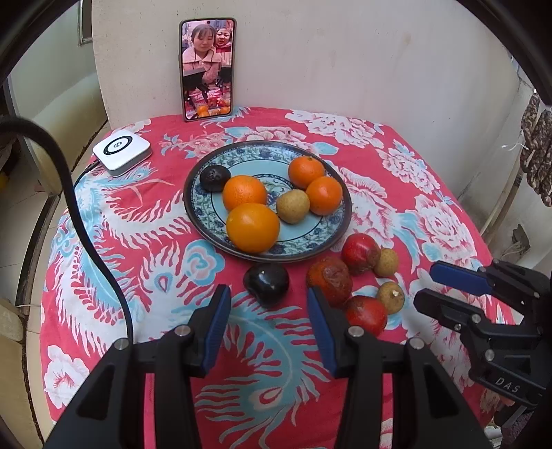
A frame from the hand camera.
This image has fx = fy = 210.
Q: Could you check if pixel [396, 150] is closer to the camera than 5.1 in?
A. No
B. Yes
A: A.
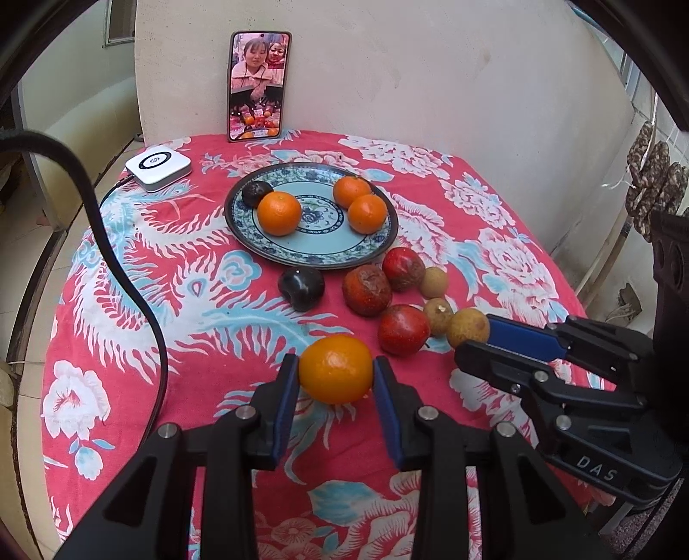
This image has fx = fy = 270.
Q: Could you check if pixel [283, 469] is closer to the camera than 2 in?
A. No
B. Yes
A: A.
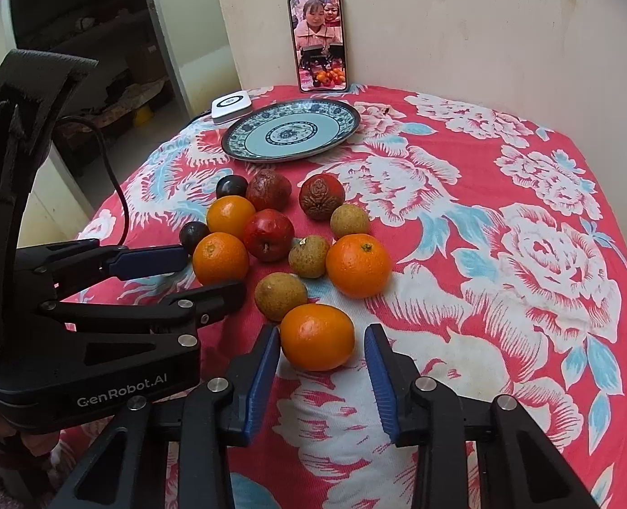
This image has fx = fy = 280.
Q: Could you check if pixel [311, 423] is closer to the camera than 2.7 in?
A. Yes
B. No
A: B.
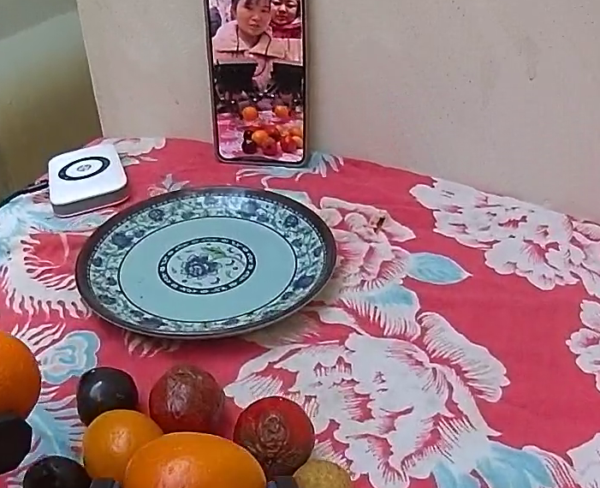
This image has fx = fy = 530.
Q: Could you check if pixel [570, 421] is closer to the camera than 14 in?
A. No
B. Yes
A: B.
